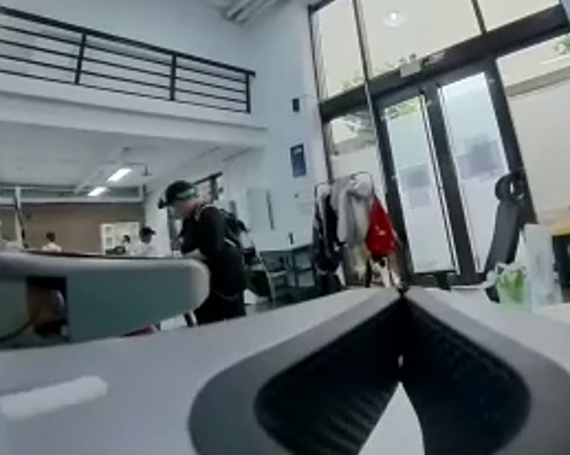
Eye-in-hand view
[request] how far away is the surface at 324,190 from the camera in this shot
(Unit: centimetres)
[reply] roughly 413.6 centimetres
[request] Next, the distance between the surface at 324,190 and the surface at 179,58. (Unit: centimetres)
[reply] roughly 273.6 centimetres
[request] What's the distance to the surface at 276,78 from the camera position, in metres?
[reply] roughly 4.634 metres
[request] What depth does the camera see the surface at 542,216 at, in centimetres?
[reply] roughly 246.2 centimetres
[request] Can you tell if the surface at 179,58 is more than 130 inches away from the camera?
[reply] yes
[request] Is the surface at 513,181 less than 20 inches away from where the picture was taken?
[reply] no
